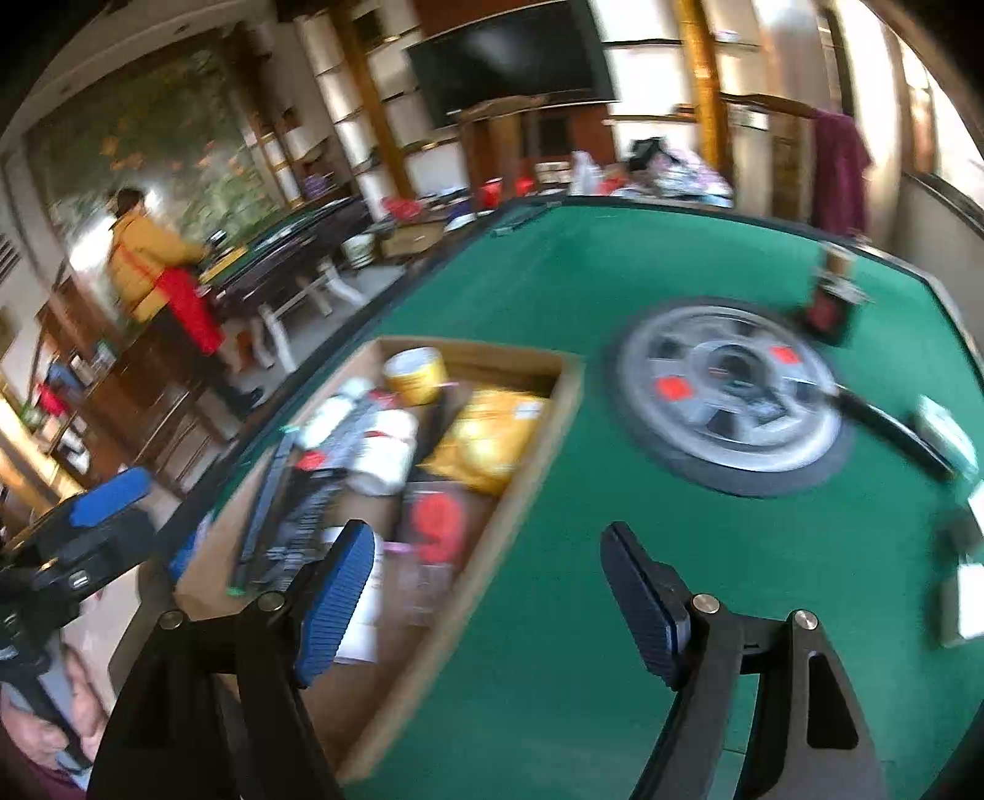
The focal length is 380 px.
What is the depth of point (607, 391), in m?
0.276
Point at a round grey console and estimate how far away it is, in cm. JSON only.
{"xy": [731, 394], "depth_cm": 24.0}
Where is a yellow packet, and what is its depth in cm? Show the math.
Location: (492, 440)
Edges: (460, 483), (510, 389)
Size in pixels = √((510 − 460)² + (483 − 389)²) = 106 px
Physical size ≈ 7.0 cm
Distance from the camera = focal length × physical size / size in pixels = 380 × 7.0 / 106 = 25.1 cm
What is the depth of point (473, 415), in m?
0.245
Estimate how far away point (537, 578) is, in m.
0.197
